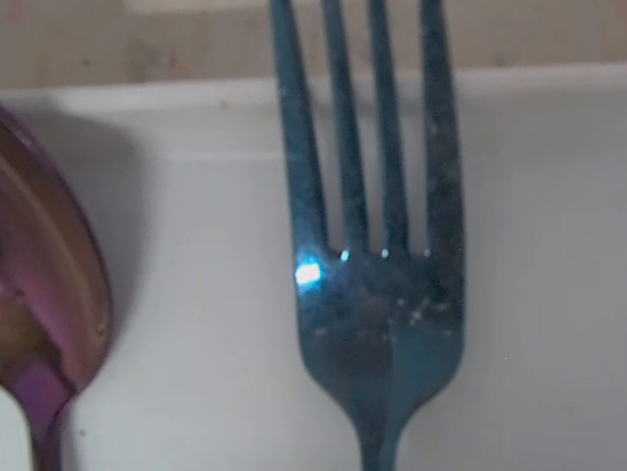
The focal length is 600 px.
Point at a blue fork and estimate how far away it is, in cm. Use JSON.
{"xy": [399, 349], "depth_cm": 7.7}
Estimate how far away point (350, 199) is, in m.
0.08
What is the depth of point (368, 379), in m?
0.08
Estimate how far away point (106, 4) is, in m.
0.08
